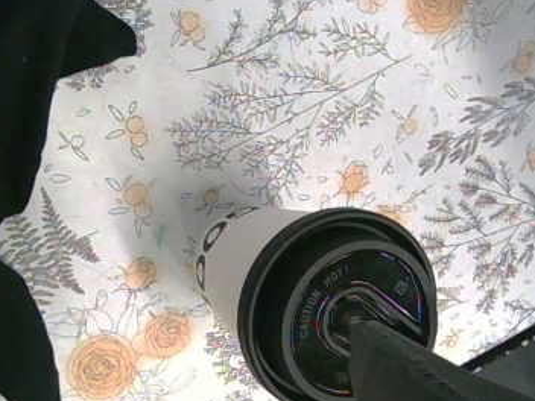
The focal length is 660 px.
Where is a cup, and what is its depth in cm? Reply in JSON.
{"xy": [304, 275], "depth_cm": 25.1}
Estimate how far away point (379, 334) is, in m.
0.133
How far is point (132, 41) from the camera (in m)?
0.322
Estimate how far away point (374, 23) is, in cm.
37.4
